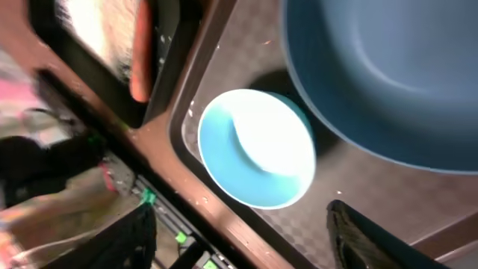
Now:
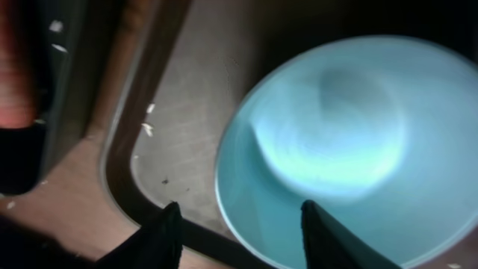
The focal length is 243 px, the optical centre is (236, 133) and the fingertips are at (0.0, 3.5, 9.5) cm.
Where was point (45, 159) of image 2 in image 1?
[147, 111]
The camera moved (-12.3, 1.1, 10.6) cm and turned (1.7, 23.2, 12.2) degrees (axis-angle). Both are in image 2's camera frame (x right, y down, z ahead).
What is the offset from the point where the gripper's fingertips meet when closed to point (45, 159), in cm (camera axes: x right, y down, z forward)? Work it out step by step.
In image 1: (147, 111)
Lens distortion: small
Without the rotation = (147, 111) rotated by (-1.7, -23.2, -12.2) degrees = (5, 150)
Shift in x = 5 - 45 = -40 px
Pixels from centre = 5 - 236 = -231 px
Depth = (focal length * move right - pixels from centre * move ahead) / shift = (243 * (-12.3) - (-231) * 10.6) / (-40) = (-2988.9 - (-2448.6)) / (-40) = -540.3 / (-40) = 13.5 cm
Right of the camera = (x - centre x) * depth / focal length = (45 - 236) * 13.5 / 243 = -10.6 cm
Down from the camera = (y - centre y) * depth / focal length = (159 - 133) * 13.5 / 243 = 1.4 cm
From the fingertips = (right, down, depth) - fingertips = (-10.6, 1.4, 13.5) - (0.0, 3.5, 9.5) = (-10.6, -2.1, 4.0) cm
Between the fingers? no
